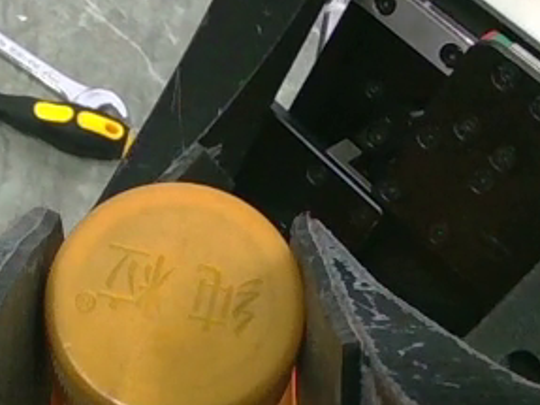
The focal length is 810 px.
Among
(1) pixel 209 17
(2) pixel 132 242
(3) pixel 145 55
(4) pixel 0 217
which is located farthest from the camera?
(3) pixel 145 55

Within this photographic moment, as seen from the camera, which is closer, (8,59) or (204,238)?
(204,238)

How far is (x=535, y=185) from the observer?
0.175 meters

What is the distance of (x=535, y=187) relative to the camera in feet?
0.576

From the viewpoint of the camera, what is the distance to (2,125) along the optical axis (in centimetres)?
48.6

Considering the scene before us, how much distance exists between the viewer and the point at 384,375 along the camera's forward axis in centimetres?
7.9

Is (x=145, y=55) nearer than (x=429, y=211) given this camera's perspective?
No

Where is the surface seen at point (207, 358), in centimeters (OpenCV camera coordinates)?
(-0.9, 2.2, 11.5)

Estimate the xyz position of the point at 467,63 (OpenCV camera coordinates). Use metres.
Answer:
(0.042, -0.030, 0.175)

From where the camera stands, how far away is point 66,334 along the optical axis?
114mm

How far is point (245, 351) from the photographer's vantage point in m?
0.117

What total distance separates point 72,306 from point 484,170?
0.333 ft

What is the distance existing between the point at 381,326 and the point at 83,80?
18.33 inches

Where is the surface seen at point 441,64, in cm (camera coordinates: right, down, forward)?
(3.9, -3.1, 18.5)

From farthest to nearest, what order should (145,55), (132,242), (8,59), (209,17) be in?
1. (145,55)
2. (8,59)
3. (209,17)
4. (132,242)

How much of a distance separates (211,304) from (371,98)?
0.336 feet

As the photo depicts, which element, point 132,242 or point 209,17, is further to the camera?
point 209,17

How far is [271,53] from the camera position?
0.179 meters

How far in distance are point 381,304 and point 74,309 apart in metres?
0.044

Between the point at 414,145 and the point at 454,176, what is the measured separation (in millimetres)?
11

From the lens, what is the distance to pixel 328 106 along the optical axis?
212 mm

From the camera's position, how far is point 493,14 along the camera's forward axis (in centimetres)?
17.9

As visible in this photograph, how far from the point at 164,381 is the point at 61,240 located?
32 millimetres
